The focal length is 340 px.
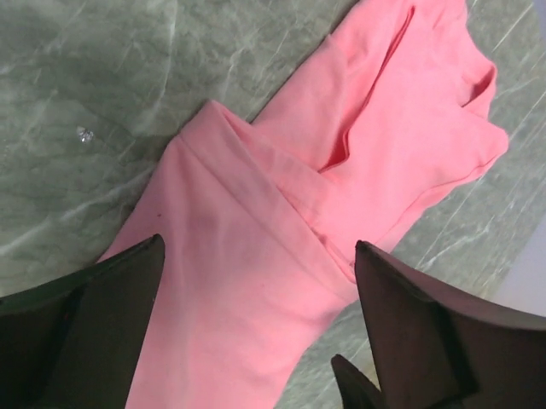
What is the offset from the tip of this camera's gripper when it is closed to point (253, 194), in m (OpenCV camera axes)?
(-0.005, -0.025, 0.051)

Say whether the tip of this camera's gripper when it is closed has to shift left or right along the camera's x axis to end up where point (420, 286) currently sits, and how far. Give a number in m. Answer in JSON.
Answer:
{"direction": "right", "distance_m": 0.047}

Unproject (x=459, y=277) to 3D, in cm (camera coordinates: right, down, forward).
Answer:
(28.8, 10.9, 50.8)

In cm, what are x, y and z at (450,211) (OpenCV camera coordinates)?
(21.4, 0.6, 39.7)

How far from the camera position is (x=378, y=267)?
11.7 cm

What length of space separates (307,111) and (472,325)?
0.556ft

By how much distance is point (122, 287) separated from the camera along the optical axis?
0.109m

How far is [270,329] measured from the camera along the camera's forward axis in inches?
10.27

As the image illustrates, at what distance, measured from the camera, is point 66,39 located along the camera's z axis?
133 millimetres

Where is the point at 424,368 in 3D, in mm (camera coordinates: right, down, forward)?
(38, 40, 81)

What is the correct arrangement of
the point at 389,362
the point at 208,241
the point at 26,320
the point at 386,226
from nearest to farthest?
the point at 26,320 < the point at 389,362 < the point at 208,241 < the point at 386,226

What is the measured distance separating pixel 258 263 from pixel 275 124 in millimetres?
92

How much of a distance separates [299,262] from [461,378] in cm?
18.2

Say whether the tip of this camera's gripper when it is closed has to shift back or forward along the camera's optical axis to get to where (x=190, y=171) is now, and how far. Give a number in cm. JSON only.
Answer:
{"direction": "forward", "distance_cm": 2.9}

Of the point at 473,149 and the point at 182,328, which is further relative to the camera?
the point at 473,149

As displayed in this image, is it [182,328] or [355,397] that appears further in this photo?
[355,397]

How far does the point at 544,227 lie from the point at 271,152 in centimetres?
72.2

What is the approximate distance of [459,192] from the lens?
390 mm

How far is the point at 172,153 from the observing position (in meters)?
0.171

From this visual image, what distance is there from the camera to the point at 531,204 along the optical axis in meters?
0.567

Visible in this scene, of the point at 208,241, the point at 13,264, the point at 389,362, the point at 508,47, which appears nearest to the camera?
the point at 389,362

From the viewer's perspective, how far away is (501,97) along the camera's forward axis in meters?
0.354

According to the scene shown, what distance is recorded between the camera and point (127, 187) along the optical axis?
0.170m

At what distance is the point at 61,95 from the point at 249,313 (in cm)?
17.5

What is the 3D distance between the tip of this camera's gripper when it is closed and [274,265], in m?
0.089

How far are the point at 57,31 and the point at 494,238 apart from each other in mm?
605

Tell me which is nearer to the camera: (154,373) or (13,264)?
(13,264)
